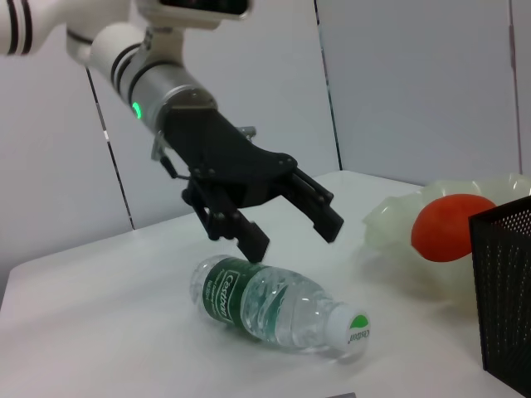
Measure the width of the bottle from the image.
Just about 61 millimetres.
Find the depth of the bottle.
I'd estimate 392 millimetres.
